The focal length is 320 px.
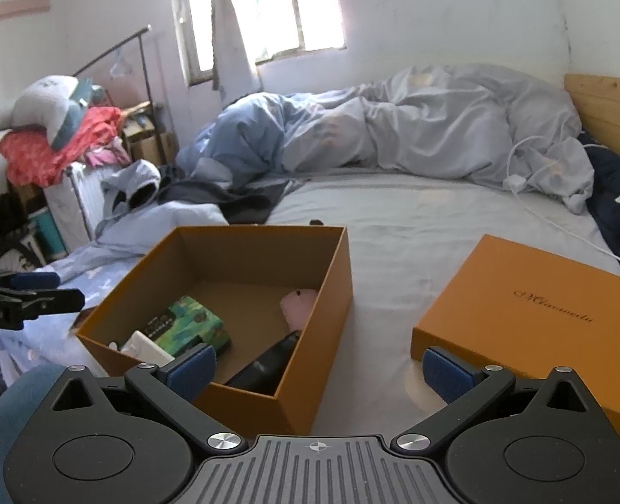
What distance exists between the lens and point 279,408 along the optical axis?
8.09 inches

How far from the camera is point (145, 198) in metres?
0.735

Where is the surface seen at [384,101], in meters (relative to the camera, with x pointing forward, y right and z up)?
(1.094, 0.273, 0.567)

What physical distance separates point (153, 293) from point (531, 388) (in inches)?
17.38

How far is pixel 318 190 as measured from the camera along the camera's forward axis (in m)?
0.838

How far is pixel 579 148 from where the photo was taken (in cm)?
60.3

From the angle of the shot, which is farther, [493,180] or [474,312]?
[493,180]

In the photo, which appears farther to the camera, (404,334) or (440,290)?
(440,290)

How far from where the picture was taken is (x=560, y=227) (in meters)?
0.505

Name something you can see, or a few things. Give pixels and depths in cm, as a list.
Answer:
- open orange box (323, 292): 29.0 cm
- green tissue pack (186, 324): 35.4 cm
- pink mouse (299, 307): 37.9 cm

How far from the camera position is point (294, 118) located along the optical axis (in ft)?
3.409

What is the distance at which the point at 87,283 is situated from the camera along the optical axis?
59.2cm

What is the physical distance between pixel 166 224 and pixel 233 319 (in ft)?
1.141

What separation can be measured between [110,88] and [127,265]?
1.486 m

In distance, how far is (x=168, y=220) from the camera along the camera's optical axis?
0.655 m

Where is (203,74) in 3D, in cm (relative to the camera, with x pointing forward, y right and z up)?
(140.8, -54.6, 90.9)

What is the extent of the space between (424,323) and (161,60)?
1.791m

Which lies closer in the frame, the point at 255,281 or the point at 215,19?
the point at 255,281
